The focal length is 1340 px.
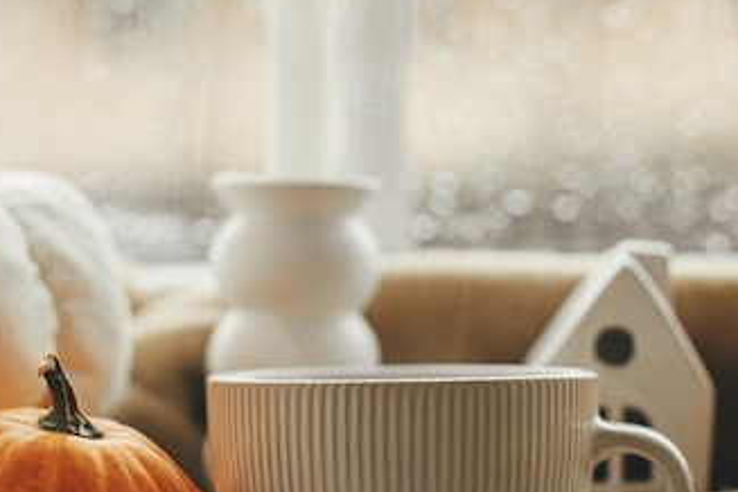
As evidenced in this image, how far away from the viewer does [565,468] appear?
20.9 inches

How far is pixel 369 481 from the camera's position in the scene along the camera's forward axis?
502 mm

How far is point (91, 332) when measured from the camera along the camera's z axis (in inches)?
26.8

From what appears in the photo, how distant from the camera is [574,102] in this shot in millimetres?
1303

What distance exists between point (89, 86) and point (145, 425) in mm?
554

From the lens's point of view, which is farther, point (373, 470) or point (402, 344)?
point (402, 344)

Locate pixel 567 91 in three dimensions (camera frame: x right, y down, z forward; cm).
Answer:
(19, -15, 131)

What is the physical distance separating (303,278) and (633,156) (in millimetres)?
596

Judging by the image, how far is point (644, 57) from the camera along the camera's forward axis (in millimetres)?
1298

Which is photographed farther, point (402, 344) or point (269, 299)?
point (402, 344)

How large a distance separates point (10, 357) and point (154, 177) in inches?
27.0

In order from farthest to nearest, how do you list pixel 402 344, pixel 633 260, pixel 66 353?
1. pixel 402 344
2. pixel 633 260
3. pixel 66 353

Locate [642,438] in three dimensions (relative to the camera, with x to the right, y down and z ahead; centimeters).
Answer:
(11, 8, 57)

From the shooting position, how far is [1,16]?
4.20 feet

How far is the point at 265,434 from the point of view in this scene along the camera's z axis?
521mm

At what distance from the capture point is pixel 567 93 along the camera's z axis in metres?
1.31

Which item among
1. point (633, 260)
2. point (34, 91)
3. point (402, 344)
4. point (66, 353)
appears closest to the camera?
point (66, 353)

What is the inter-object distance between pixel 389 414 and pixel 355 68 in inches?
32.7

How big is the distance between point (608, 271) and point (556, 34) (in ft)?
1.83

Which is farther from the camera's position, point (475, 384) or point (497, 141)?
point (497, 141)

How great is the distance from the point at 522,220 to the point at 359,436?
0.82m

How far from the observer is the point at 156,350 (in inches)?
34.5

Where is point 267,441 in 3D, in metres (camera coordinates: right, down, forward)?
(-0.04, 0.08, 0.52)
